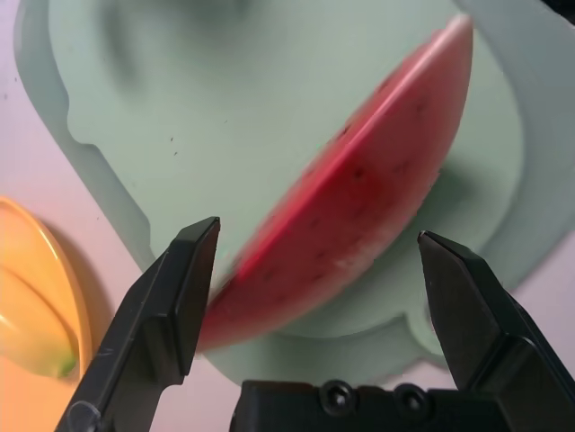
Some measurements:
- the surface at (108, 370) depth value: 66mm.
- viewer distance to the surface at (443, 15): 149mm.
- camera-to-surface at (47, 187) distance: 234mm.
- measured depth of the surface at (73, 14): 239mm.
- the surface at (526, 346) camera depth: 74mm.
